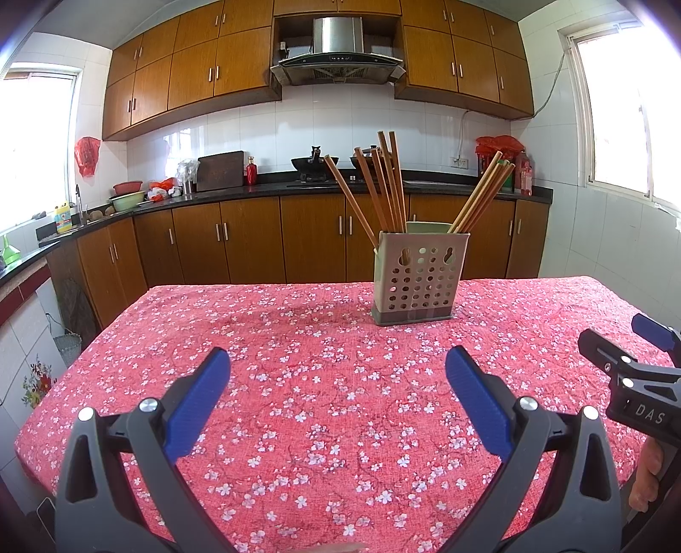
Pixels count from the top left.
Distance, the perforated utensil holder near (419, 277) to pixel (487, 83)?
1982 mm.

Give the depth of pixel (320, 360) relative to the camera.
315 mm.

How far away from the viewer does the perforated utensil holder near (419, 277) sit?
365 mm.

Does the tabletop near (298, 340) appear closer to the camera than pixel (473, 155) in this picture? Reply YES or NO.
YES.

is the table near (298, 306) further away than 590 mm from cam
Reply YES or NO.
NO.

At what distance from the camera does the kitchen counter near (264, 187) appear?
1573 mm.

